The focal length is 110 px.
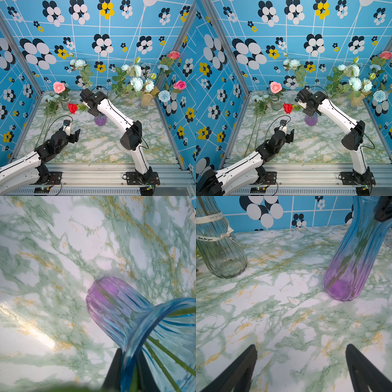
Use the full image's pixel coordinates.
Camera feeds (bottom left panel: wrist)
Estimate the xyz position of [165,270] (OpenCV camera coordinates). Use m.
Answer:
(0.223, -0.072, 0.319)

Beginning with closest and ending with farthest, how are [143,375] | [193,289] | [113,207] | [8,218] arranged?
[143,375] < [8,218] < [113,207] < [193,289]

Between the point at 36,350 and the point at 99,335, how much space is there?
139 mm

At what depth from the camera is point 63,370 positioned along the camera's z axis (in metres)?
0.309

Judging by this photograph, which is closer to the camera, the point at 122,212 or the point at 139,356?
the point at 139,356

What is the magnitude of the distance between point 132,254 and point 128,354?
0.262m

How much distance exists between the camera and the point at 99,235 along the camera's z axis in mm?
260

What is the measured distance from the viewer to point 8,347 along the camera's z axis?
272 millimetres

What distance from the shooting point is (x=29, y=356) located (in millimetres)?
285

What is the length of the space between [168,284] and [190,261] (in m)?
0.131

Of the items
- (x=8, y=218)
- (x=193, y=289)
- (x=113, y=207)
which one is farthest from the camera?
(x=193, y=289)

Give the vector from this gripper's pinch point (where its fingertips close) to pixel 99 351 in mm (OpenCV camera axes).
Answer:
(-17, 104, 229)

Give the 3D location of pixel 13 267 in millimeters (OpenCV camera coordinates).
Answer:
(-149, -46, 246)

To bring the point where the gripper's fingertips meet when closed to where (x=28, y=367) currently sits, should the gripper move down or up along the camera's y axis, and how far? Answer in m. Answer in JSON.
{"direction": "down", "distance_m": 0.100}

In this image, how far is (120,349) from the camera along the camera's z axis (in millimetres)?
94

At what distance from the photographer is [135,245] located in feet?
0.925

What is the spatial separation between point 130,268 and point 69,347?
246 mm

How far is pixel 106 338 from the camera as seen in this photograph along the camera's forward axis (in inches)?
12.58

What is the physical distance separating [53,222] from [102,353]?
0.321m

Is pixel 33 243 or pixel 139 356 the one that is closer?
pixel 139 356

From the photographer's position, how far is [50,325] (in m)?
0.280

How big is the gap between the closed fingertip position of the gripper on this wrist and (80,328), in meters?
0.216

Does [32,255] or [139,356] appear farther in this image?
[32,255]

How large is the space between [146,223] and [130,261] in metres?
0.108

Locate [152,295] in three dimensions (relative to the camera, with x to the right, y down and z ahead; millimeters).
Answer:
(176, 6, 326)

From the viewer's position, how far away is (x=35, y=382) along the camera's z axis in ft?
0.984

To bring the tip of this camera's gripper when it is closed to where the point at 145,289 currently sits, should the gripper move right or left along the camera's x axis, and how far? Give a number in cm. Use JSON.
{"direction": "right", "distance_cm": 12.4}
